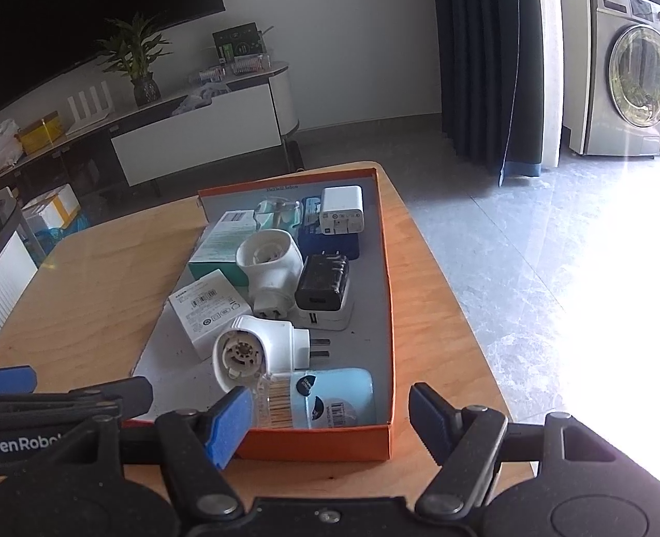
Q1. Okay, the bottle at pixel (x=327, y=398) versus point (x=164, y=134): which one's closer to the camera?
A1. the bottle at pixel (x=327, y=398)

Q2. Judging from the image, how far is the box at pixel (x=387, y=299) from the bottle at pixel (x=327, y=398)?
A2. around 0.086 metres

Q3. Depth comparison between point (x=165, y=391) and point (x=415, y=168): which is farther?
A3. point (x=415, y=168)

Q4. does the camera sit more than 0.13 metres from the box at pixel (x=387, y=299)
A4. yes

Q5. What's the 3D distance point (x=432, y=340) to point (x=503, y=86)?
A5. around 1.086 metres

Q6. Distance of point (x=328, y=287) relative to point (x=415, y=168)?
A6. around 1.236 metres

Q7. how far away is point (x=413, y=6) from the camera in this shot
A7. around 1.362 metres

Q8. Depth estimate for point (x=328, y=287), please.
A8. around 0.278 metres

